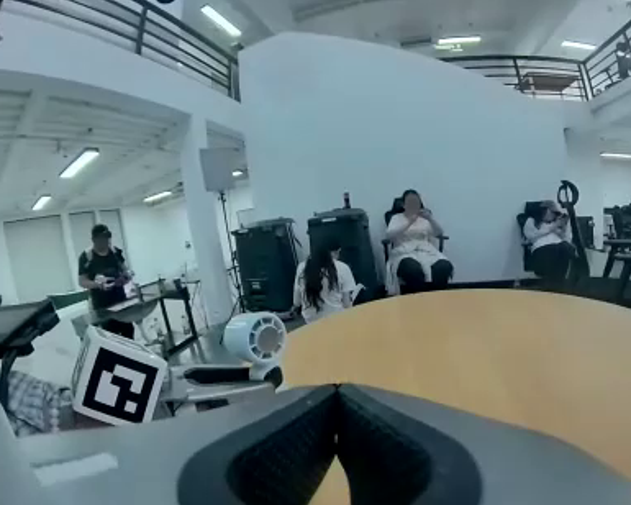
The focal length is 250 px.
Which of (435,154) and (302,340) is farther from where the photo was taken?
(435,154)

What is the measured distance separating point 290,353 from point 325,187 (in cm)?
214.8

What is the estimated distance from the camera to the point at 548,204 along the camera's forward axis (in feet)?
5.471

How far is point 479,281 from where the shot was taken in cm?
213.5

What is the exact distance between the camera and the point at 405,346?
0.437 metres

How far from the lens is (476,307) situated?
519 mm

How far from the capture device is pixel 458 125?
1992mm

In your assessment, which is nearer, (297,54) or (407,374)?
(407,374)

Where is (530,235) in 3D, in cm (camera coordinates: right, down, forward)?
(180.9, -17.3, 166.1)

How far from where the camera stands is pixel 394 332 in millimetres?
502

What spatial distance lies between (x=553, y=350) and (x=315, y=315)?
4.247 feet

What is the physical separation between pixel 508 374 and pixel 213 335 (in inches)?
88.32

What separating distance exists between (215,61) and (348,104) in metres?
1.703

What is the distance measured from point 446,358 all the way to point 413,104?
2456mm

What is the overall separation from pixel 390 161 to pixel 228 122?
176.0cm

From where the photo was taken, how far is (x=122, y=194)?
4.099 meters

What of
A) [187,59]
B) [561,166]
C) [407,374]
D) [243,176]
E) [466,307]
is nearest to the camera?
[407,374]

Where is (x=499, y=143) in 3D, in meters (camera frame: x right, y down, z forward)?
(1.710, -1.073, 1.895)

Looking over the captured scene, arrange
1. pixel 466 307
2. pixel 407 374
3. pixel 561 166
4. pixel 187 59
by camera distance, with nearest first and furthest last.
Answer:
1. pixel 407 374
2. pixel 466 307
3. pixel 561 166
4. pixel 187 59

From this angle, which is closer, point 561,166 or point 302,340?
point 302,340

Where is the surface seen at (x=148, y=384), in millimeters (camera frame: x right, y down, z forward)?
(-127, 95, 155)

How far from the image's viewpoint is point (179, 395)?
0.581 feet

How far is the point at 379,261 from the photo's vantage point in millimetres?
2409
